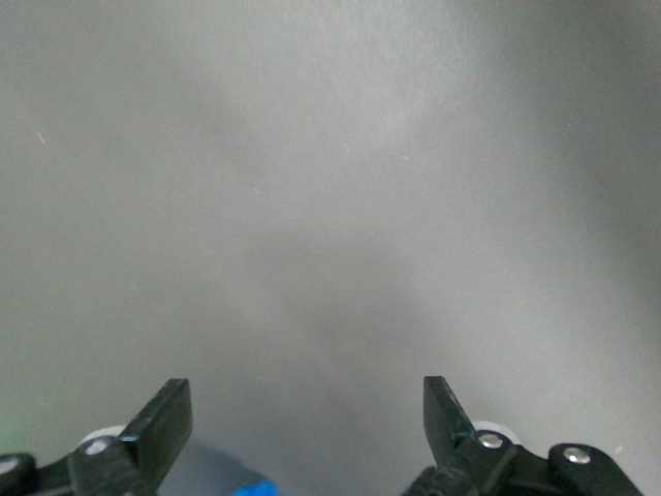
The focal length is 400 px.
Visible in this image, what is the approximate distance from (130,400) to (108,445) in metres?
0.365

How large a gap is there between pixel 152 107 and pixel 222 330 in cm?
21.5

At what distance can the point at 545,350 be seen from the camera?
1.194 feet

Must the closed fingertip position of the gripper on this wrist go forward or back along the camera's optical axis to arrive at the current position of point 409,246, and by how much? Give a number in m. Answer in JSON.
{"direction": "forward", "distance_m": 0.192}

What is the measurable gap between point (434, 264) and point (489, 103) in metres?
0.141

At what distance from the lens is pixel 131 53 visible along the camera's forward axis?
1.134ft

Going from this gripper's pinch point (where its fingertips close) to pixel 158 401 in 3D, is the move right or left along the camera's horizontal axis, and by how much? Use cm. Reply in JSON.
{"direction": "left", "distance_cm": 4.7}

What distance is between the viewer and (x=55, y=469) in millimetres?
104

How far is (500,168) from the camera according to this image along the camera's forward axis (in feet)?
1.100

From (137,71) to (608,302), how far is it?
1.512 feet

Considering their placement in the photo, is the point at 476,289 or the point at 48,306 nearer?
the point at 476,289

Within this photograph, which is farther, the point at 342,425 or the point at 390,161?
the point at 342,425

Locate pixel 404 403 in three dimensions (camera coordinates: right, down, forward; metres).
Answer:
(0.069, 0.147, 0.389)

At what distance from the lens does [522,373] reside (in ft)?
1.217

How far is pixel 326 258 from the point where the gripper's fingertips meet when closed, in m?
0.210

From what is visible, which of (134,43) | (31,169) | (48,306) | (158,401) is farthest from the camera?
(48,306)

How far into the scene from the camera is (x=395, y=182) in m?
0.346

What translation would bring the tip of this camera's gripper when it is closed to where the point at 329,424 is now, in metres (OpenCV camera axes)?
(0.007, 0.110, 0.237)

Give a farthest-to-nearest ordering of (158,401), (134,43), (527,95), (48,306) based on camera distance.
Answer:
(48,306) → (134,43) → (527,95) → (158,401)

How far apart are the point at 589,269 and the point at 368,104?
9.36 inches

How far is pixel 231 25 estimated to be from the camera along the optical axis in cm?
33.3

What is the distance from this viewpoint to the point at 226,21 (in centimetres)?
33.2

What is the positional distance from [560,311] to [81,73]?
47.7 centimetres

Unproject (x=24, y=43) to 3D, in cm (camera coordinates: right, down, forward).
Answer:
(-27.4, -18.5, 35.3)

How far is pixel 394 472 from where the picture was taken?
40.6cm

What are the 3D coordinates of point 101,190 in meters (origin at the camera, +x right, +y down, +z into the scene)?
(-0.219, -0.058, 0.375)
